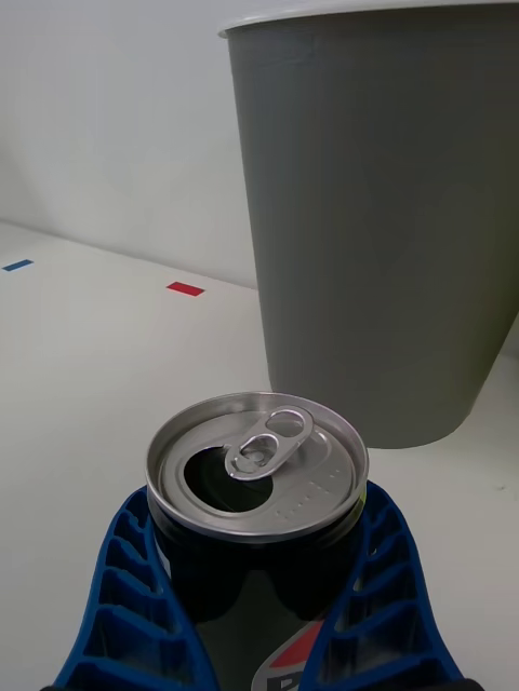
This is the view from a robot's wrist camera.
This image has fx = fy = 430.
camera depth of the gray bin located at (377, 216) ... 19 centimetres
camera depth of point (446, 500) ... 24 centimetres
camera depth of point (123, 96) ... 47 centimetres
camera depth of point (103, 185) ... 55 centimetres
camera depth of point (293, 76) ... 17 centimetres
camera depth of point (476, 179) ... 17 centimetres
